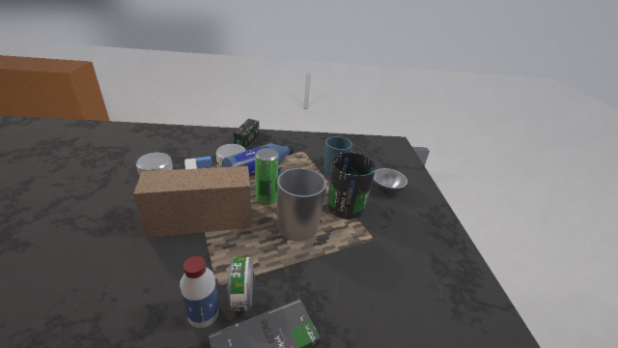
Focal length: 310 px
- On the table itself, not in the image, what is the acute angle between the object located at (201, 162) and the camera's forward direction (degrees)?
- 65°
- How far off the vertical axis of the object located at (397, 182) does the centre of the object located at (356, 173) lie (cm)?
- 15 centimetres
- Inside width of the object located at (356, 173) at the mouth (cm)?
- 10 centimetres
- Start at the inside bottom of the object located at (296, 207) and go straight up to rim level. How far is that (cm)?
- 12 centimetres
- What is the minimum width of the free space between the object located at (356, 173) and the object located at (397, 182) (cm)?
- 5 centimetres
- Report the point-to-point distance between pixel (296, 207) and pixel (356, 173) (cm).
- 23 centimetres
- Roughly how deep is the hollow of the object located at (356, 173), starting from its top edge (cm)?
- 12 centimetres
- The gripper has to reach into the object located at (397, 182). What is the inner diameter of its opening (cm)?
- 8 centimetres
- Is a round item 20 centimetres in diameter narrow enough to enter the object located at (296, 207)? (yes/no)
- no
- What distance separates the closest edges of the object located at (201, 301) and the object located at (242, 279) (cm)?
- 2 centimetres
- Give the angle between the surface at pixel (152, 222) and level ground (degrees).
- 90°
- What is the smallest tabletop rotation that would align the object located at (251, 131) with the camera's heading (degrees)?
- 12°
